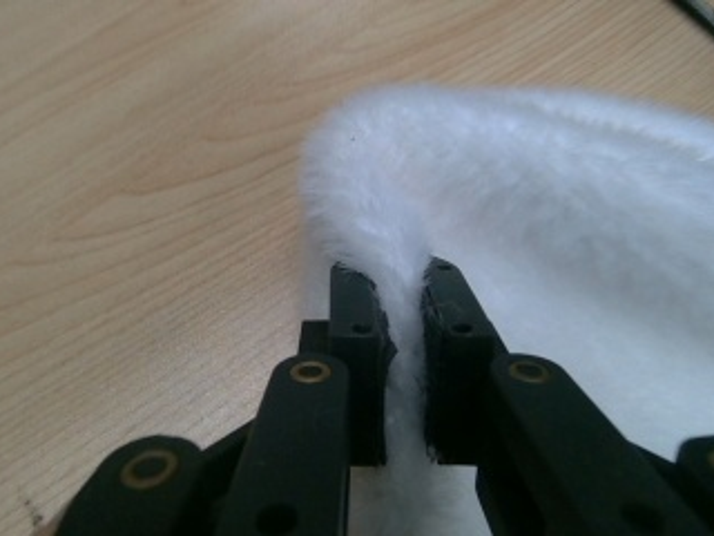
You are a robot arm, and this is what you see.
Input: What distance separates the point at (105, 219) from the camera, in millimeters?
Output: approx. 140 mm
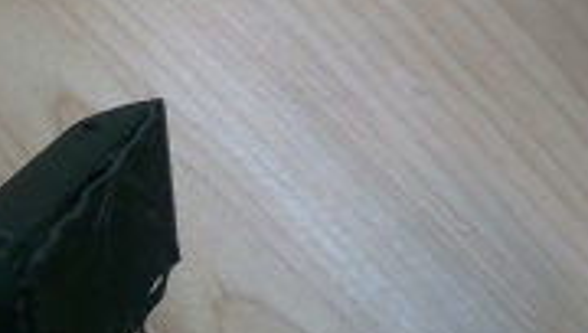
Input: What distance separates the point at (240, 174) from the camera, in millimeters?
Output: approx. 150 mm
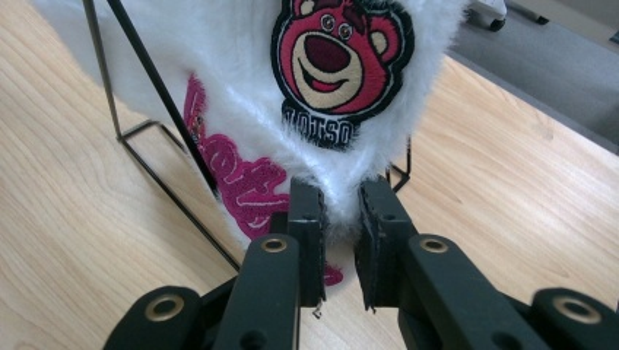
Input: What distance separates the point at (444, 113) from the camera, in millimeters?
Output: approx. 333 mm
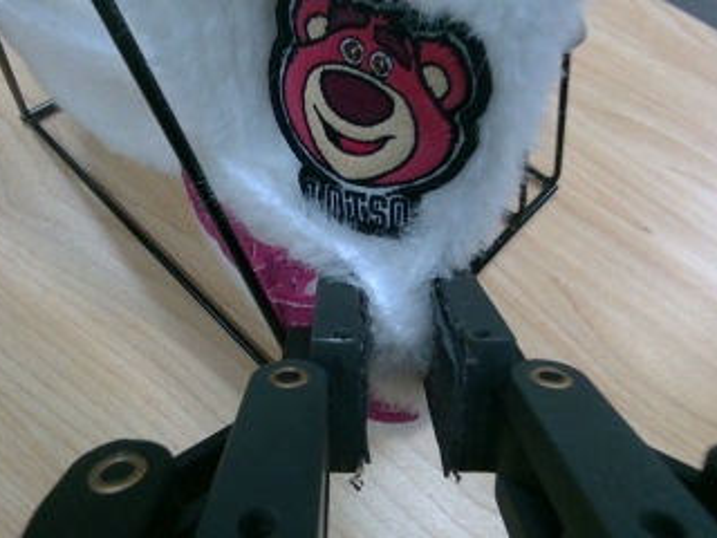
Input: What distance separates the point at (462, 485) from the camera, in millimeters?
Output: approx. 172 mm
